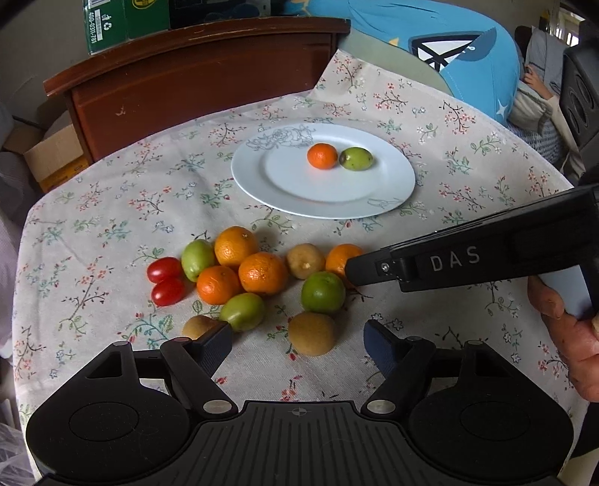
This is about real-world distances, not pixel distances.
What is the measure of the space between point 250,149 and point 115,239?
0.603ft

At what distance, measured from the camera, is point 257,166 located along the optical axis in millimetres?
295

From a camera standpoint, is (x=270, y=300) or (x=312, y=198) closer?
(x=270, y=300)

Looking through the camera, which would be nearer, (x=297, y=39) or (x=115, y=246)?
(x=115, y=246)

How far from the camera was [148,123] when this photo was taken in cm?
33.2

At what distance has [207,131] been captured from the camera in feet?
1.17

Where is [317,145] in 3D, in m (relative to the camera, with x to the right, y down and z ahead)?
(0.019, -0.124, 0.289)

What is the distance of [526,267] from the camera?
0.06 m

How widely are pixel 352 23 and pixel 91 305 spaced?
56.3cm

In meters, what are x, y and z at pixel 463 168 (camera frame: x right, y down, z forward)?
(0.228, -0.127, 0.329)

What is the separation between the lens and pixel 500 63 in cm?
21.8

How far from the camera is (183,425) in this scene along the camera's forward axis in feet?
0.17

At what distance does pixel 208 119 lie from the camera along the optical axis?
1.230 ft

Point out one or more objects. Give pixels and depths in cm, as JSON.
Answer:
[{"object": "brown kiwi", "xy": [311, 333], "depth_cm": 16.0}, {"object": "blue cushion", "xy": [467, 56], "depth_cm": 24.3}, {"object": "white plate", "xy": [389, 194], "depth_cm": 26.4}, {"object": "dark wooden cabinet", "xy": [202, 75], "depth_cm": 32.8}, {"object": "green fruit", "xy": [356, 158], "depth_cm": 29.0}]

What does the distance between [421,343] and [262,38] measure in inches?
17.74

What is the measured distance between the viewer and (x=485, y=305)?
0.19 m

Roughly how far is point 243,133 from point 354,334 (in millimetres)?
313

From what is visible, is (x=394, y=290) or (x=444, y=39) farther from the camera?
(x=444, y=39)
